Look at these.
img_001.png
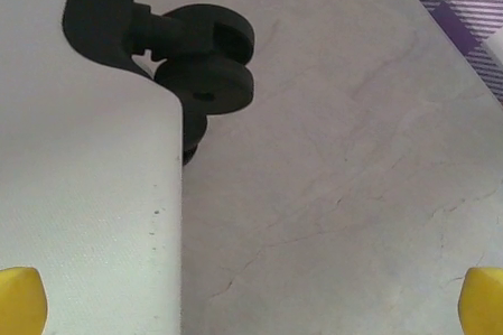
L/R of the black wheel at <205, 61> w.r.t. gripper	Left
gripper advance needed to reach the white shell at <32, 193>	0.055 meters
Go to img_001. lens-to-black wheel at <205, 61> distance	0.204 meters
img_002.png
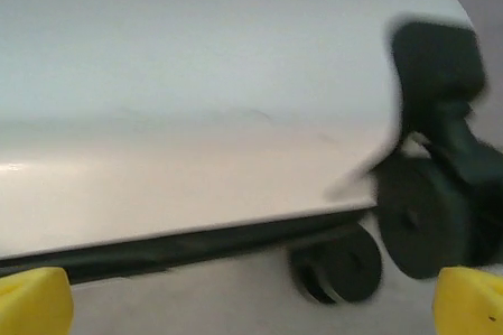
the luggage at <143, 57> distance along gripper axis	0.060 meters
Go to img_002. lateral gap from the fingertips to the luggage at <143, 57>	Left: 0.032 meters
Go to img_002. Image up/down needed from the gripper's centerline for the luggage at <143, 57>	Up
